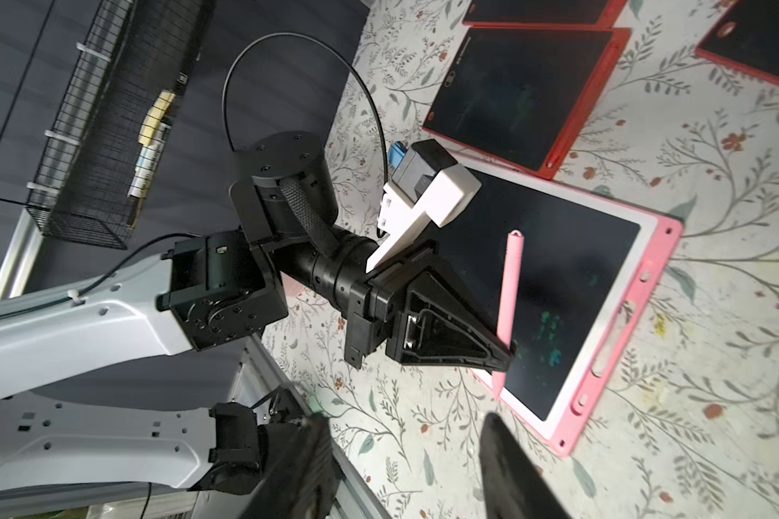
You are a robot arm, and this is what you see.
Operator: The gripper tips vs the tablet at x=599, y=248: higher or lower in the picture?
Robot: The gripper tips are lower in the picture.
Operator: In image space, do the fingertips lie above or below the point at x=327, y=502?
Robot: The fingertips appear above the point at x=327, y=502 in the image.
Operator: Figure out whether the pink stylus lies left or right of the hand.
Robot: Right, that's it.
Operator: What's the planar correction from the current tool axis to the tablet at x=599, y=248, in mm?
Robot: Shift 157 mm to the right and 59 mm down.
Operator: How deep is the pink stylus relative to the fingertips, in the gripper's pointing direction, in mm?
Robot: That'd be 130 mm.
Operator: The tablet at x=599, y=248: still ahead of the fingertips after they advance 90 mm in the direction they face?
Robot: yes
